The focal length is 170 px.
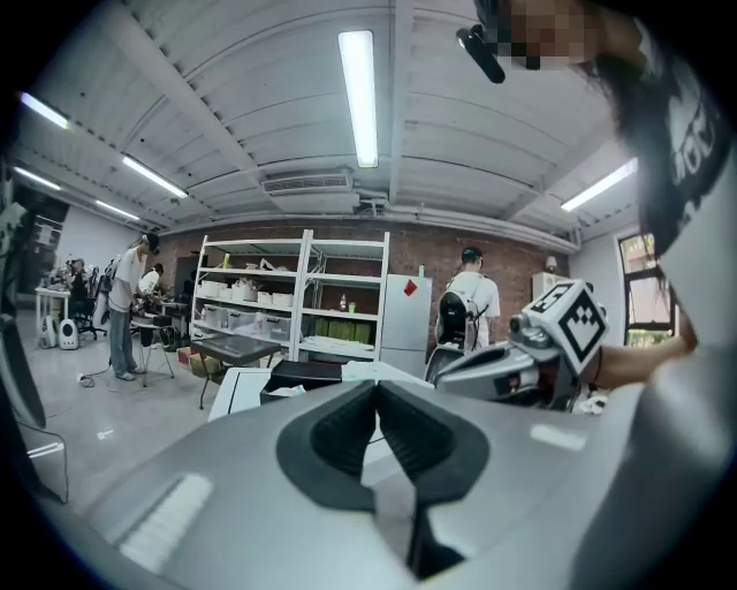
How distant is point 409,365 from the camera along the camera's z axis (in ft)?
6.226

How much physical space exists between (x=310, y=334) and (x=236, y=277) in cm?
167.3

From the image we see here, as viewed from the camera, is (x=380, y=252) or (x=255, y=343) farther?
(x=380, y=252)

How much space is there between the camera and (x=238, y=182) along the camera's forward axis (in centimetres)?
218.5

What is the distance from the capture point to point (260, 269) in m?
2.209

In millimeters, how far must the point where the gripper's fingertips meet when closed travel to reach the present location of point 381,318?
1824

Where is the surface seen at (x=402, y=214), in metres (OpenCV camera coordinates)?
(0.465, -1.195, 2.456)

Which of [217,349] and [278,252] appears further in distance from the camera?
[278,252]

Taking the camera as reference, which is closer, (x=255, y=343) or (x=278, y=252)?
(x=255, y=343)

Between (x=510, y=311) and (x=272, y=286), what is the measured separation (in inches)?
158.06

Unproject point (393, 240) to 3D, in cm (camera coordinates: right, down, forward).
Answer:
(34.5, -86.0, 267.5)

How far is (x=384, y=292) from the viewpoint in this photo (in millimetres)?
1940

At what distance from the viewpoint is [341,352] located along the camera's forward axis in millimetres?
1884

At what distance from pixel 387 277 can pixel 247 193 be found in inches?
117.39

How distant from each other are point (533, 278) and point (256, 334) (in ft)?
14.837

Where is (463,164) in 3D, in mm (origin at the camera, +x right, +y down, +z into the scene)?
(1136, -1612, 1705)

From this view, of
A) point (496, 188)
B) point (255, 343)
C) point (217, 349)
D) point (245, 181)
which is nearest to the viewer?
point (217, 349)

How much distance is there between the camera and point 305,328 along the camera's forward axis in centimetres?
232.2

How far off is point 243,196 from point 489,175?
159.33 inches

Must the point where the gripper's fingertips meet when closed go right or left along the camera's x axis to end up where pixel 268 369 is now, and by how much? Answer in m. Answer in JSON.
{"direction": "left", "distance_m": 0.486}

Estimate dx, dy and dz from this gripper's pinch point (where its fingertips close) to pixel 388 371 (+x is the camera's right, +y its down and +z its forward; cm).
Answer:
(8.3, 35.9, 76.8)

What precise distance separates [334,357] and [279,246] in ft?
5.890

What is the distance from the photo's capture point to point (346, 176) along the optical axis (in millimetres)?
1911

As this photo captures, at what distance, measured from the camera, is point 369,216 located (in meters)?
2.596

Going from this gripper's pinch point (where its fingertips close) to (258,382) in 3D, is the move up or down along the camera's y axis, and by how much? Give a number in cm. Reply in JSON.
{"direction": "down", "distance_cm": 28.8}

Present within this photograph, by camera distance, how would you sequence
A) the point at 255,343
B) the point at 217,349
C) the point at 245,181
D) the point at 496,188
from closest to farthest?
the point at 217,349
the point at 255,343
the point at 496,188
the point at 245,181

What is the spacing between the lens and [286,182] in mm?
2027
